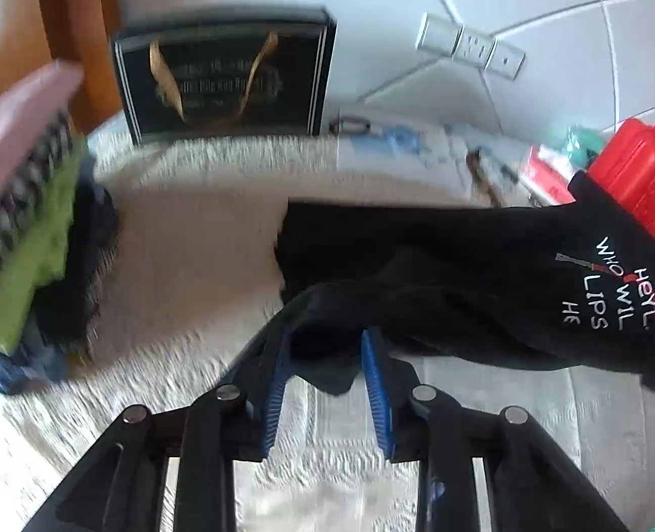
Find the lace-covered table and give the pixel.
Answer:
[197, 242]

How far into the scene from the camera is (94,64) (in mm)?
378

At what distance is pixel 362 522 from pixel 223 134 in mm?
437

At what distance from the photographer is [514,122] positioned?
608mm

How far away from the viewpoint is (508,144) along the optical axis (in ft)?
1.640

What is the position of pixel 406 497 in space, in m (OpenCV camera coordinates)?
(0.065, 0.188, 0.199)

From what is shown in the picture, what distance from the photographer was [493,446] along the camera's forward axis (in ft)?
0.214

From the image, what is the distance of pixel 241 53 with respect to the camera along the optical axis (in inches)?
10.71

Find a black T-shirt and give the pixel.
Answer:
(501, 268)

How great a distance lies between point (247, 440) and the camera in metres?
0.069

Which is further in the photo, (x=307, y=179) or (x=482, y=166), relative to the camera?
(x=482, y=166)

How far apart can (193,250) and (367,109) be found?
1.137ft

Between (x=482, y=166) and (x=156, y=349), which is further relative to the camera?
(x=482, y=166)

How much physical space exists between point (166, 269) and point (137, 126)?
19.8 centimetres

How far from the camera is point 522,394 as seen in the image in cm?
25.5

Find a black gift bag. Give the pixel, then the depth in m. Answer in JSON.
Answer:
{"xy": [228, 76], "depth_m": 0.290}

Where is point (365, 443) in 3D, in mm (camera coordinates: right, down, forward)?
(31, 142, 222)

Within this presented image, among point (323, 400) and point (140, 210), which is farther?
point (140, 210)

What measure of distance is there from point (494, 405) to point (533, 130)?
71.2cm

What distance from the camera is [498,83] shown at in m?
0.525
